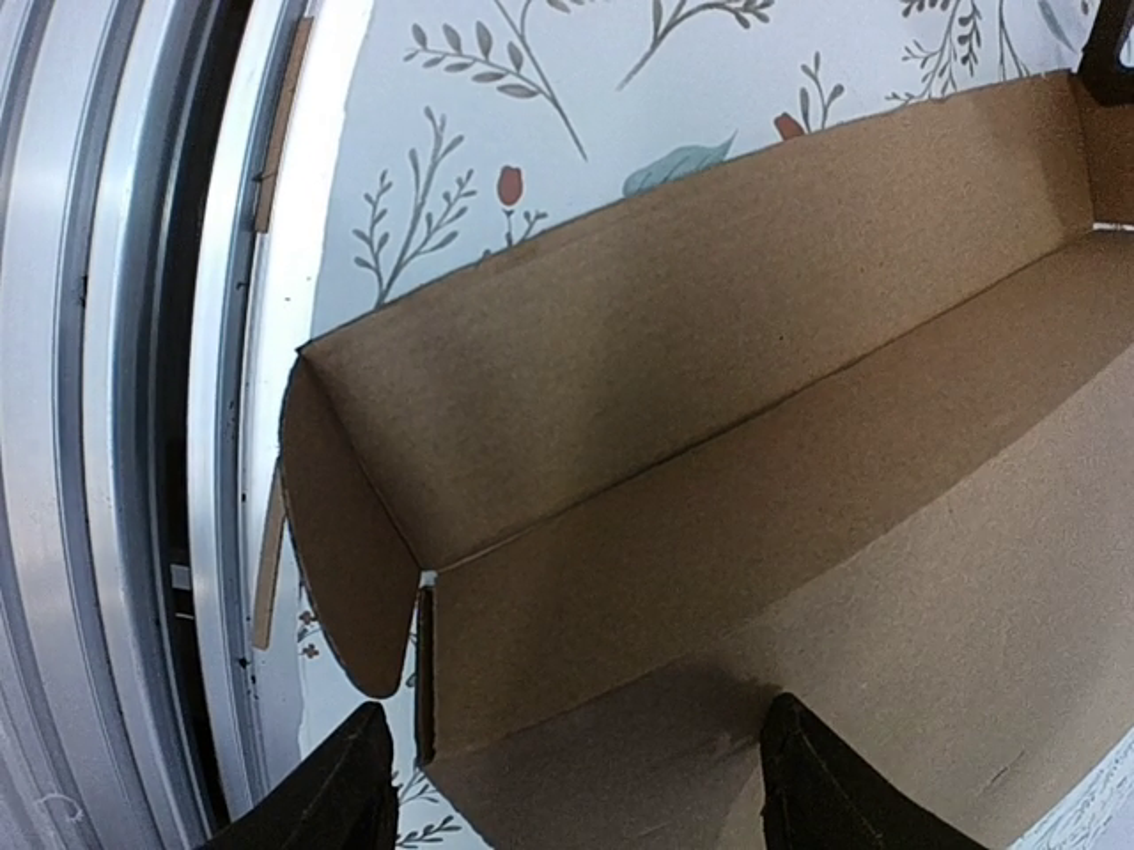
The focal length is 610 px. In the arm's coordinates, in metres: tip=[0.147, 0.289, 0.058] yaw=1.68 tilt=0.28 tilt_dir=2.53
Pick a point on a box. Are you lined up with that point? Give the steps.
Box: pixel (776, 425)
Spot straight below the gripper: (576, 733)
Error right in the picture ~ 0.055 m
Error up in the picture ~ 0.040 m
Picture right, in the arm's axes = (cos(yaw), sin(yaw)) = (cos(1.68), sin(1.68)) = (-0.109, 0.994)
Picture up, in the arm's axes = (-sin(yaw), cos(yaw)) = (-0.994, -0.109)
Move = error right * picture right + error up * picture up = 0.055 * (-0.109, 0.994) + 0.040 * (-0.994, -0.109) = (-0.046, 0.050) m
Goal = tip + move = (0.147, 0.289) + (-0.046, 0.050) = (0.101, 0.339) m
Distance to move = sqrt((-0.046)**2 + 0.050**2) = 0.068 m
Lined up (within 0.02 m)? 0.068 >= 0.02, so no
